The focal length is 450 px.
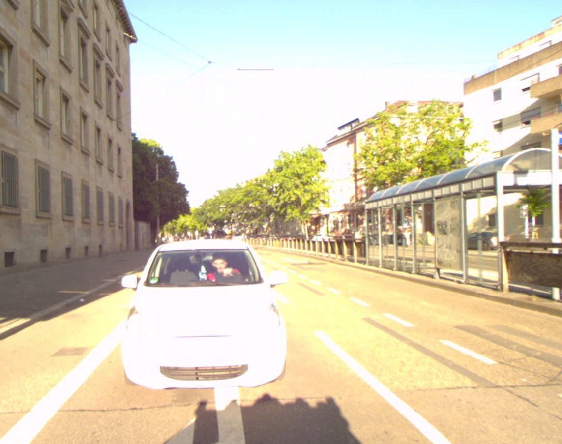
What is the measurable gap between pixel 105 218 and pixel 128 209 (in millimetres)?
7701

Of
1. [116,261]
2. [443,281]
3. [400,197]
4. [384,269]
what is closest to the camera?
[443,281]

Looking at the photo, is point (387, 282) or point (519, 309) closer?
point (519, 309)

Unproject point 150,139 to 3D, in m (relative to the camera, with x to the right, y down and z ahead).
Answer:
(-18.51, -11.29, 60.13)

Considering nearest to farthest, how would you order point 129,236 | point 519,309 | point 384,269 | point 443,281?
point 519,309 < point 443,281 < point 384,269 < point 129,236

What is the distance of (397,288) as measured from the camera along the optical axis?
42.2ft

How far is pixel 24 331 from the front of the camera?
290 inches

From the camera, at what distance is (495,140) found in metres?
43.9

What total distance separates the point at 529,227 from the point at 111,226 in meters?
33.7

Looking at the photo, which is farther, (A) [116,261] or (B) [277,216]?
(B) [277,216]

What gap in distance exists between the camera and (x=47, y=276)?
15713mm

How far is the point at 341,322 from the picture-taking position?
27.2 ft

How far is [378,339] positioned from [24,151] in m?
15.5

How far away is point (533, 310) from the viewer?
882cm

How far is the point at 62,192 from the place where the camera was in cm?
2059

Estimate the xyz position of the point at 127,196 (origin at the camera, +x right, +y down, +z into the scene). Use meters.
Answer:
(-13.55, -2.22, 37.20)

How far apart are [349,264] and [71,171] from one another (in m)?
14.6

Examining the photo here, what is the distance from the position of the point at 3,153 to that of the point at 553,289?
1612 centimetres

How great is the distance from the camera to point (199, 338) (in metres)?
3.96

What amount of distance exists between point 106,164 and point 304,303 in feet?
78.5

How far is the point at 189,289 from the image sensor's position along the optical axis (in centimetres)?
604

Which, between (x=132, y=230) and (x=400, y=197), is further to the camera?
(x=132, y=230)

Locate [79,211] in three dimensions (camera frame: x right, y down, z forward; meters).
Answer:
(-11.33, -0.59, 23.42)
